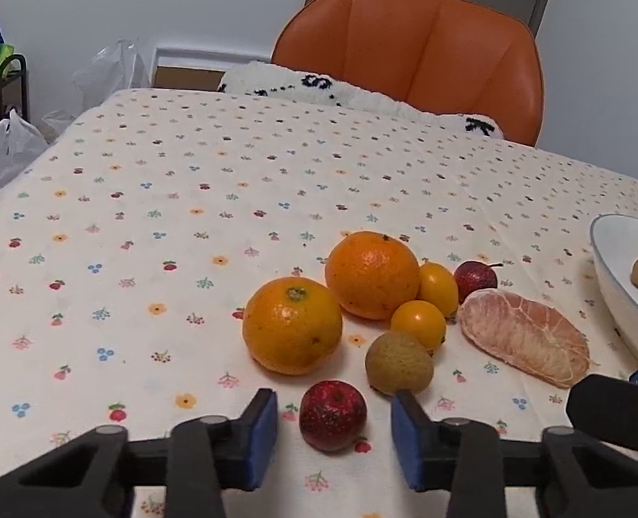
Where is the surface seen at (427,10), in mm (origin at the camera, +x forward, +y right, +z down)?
(783, 196, -465)

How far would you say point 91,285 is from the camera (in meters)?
0.20

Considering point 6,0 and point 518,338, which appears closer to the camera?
point 518,338

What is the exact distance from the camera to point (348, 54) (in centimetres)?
80.8

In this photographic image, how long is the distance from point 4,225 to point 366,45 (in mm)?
732

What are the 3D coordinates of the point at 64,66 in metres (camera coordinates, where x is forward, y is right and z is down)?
(1.477, -0.945, -0.725)

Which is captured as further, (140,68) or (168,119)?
(140,68)

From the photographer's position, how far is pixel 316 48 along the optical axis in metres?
0.78

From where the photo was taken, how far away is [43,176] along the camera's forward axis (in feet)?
0.90

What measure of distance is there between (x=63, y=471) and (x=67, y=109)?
181.1cm

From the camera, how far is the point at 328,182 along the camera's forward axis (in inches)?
13.22

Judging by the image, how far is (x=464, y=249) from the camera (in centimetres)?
29.6

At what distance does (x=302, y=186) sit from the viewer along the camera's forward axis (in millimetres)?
323

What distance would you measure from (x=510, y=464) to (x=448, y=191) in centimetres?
29.7

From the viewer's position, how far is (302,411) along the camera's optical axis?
0.518 feet

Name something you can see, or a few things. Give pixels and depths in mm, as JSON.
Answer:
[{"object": "red fruit", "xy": [334, 415], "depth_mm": 153}]

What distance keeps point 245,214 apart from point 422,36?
2.234 ft

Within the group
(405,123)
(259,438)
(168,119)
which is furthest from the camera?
(405,123)
